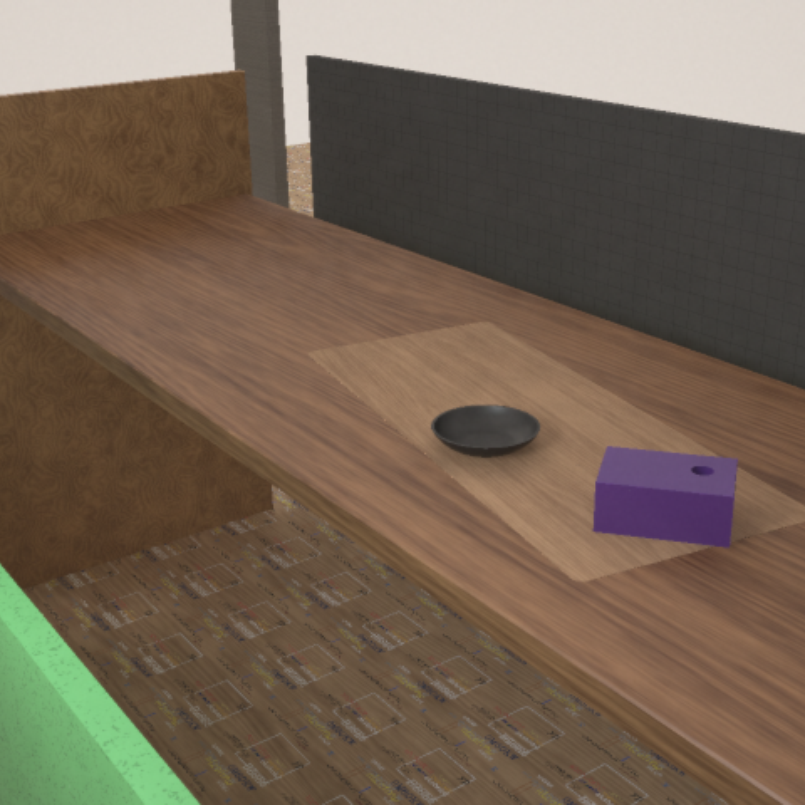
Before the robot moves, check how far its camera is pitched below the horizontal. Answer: 22°
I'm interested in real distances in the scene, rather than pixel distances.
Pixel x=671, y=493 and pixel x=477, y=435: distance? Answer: 258 mm
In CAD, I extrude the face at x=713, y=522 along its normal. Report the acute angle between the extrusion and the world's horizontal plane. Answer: 0°
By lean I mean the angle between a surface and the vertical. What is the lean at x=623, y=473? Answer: 90°
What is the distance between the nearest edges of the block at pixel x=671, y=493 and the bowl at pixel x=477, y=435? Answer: 91 mm
